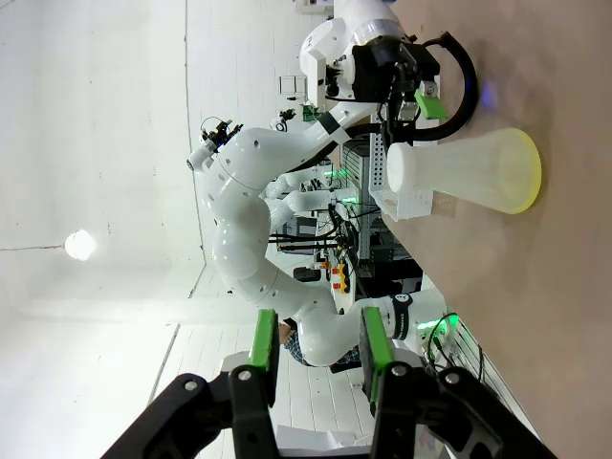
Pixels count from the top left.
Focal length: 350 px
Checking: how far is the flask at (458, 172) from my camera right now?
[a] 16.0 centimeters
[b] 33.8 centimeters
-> b
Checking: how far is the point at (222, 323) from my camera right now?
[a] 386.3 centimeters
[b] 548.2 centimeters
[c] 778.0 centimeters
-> a
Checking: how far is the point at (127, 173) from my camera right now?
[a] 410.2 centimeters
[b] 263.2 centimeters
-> a
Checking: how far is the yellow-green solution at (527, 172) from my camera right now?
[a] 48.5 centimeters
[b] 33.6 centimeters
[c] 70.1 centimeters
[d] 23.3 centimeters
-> b
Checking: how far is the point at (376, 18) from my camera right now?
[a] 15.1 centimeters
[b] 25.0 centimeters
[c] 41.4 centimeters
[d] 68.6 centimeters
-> c
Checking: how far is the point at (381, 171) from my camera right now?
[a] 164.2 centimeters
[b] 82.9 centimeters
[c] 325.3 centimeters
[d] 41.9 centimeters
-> b
